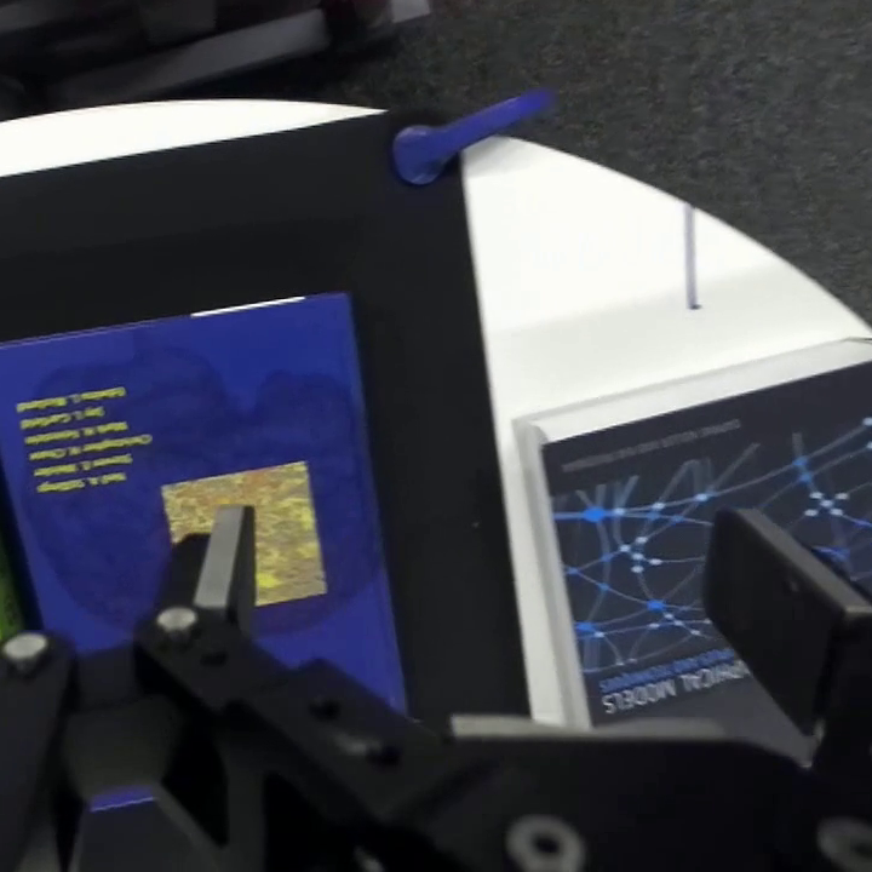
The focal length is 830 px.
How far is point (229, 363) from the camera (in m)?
0.41
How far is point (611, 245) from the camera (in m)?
0.45
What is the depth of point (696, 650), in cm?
46.6
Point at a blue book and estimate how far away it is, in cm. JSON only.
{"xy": [167, 419], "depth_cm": 41.2}
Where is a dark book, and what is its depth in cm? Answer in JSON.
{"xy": [776, 434], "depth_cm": 44.0}
